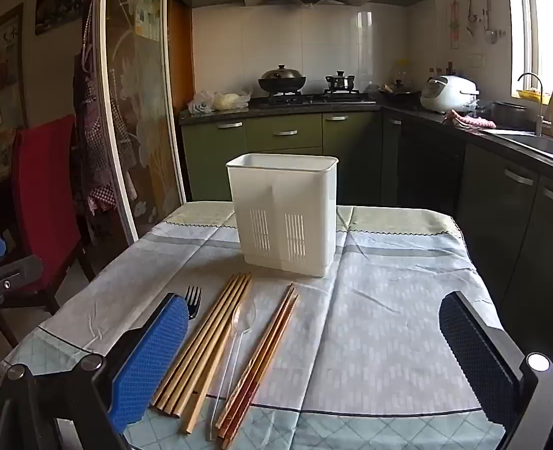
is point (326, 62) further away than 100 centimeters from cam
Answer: yes
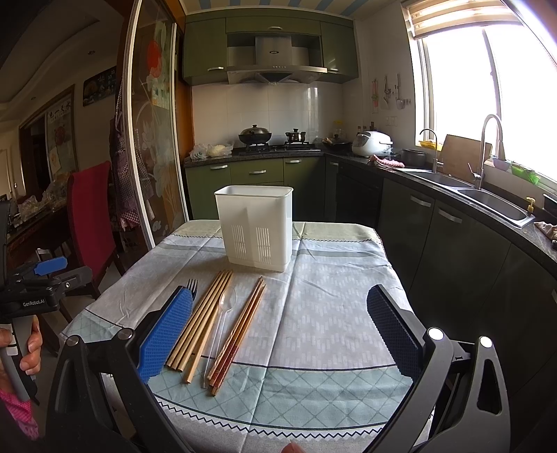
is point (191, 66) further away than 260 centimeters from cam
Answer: no
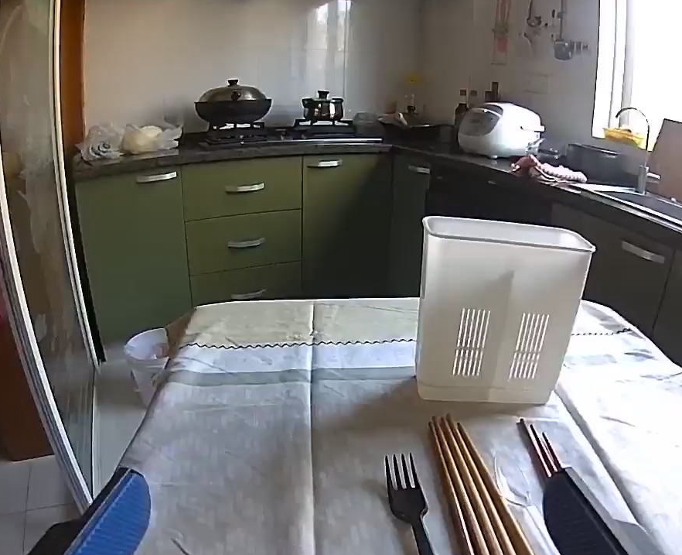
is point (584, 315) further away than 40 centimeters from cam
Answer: yes
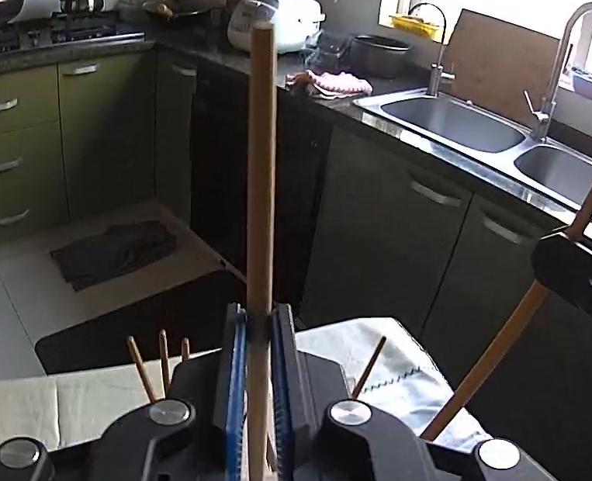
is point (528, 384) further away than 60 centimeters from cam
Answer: yes
